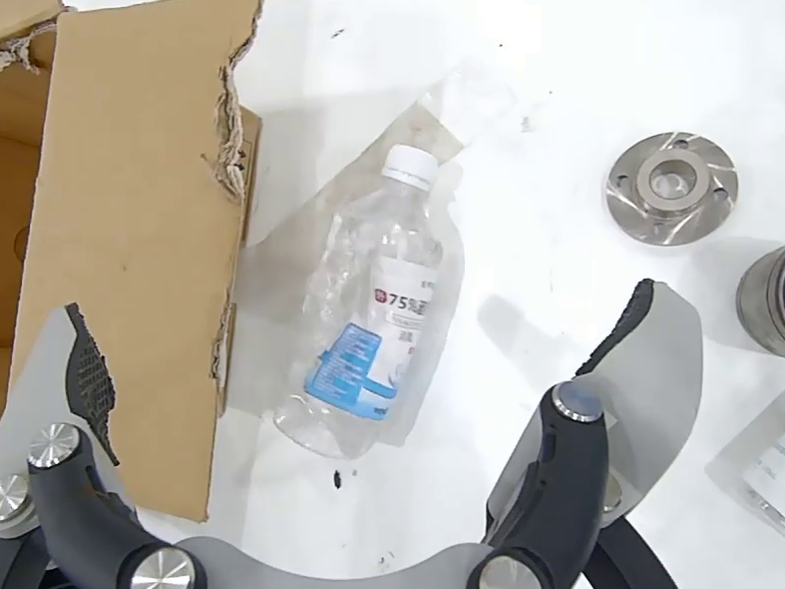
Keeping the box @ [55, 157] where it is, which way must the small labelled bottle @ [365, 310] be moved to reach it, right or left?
left
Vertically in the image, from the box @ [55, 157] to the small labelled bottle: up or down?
down
